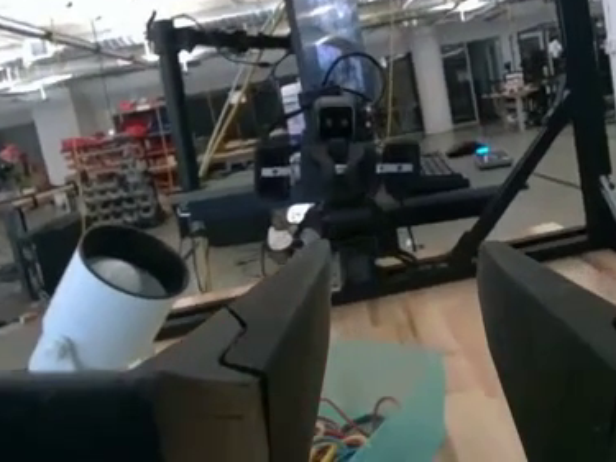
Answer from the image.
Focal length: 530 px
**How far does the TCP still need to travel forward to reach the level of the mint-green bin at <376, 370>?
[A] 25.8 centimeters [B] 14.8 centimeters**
[A]

